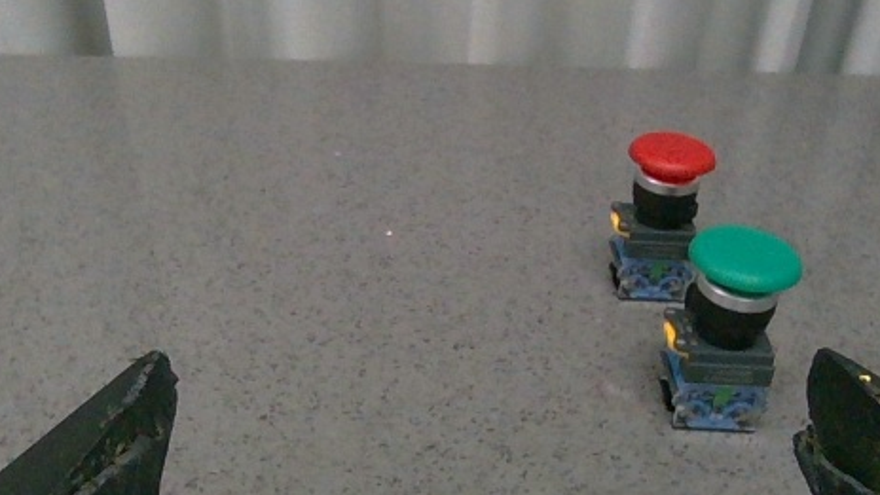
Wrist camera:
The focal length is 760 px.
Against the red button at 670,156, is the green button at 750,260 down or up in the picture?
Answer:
down
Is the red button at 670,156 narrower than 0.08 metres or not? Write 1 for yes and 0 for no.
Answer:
1
